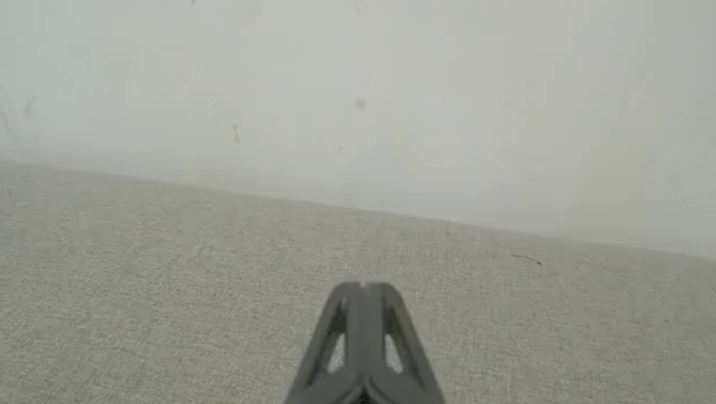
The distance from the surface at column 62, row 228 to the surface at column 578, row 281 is 14.0 inches.
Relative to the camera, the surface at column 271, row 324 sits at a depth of 12.4 inches.
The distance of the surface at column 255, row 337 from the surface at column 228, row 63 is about 12.5 inches.
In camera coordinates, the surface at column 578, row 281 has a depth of 15.4 inches.
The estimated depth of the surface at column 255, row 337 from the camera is 12.0 inches.
